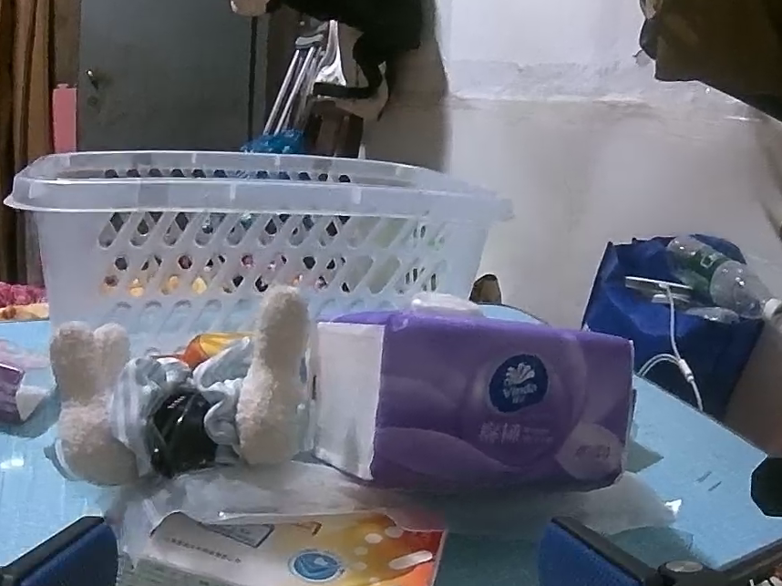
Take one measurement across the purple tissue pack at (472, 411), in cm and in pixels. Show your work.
Real span ~ 6.6 cm
Opposite edges: (472, 487), (473, 316)
Apparent span = sqrt((473 - 472)**2 + (487 - 316)**2) = 171 px
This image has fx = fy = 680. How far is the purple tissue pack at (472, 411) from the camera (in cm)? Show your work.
Depth = focal length * real span / apparent span = 680 * 6.6 / 171 = 26.2 cm
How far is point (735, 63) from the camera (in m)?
0.558
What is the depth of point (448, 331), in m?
0.252
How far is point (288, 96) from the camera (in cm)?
202.5
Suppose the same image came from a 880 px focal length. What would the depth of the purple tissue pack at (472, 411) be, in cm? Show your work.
Depth = focal length * real span / apparent span = 880 * 6.6 / 171 = 34.0 cm
